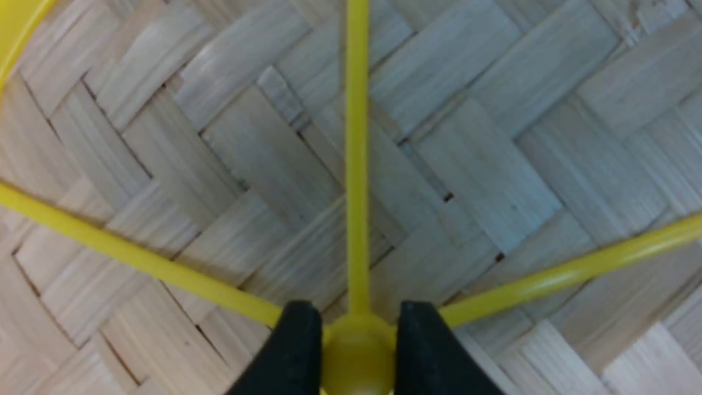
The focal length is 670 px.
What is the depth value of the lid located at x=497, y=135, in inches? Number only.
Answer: 5.4
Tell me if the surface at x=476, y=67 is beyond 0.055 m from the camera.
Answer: yes
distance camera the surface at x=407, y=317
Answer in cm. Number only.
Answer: 10.9
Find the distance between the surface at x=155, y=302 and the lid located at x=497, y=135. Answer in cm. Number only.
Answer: 8.1
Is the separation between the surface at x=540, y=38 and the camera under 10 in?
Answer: yes
